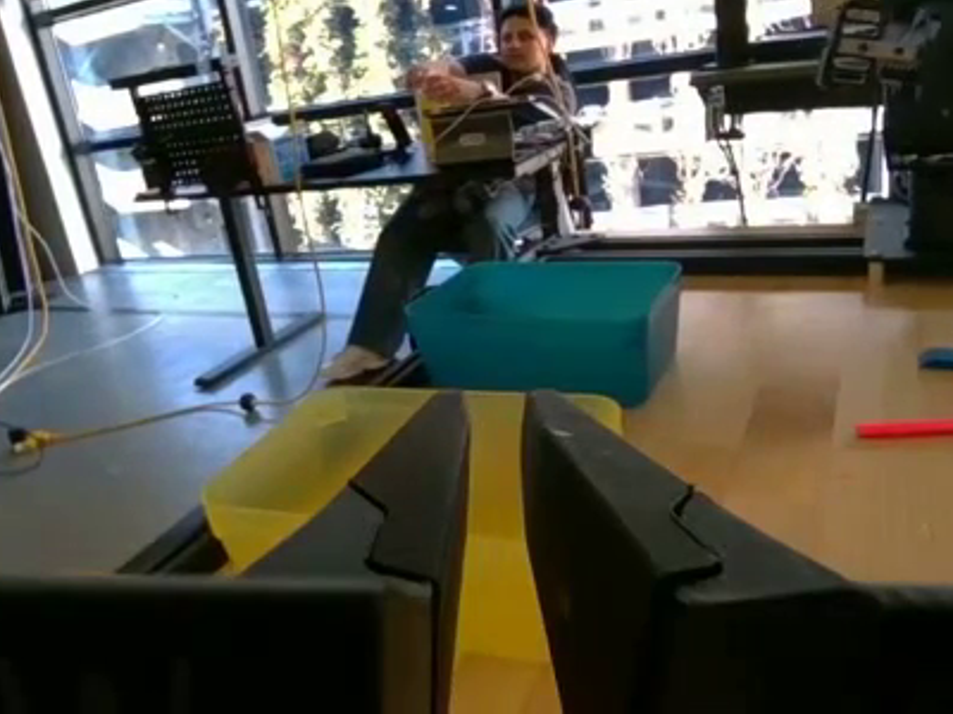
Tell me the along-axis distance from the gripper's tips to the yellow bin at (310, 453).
11.9 in
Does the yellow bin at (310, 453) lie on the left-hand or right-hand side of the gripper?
left
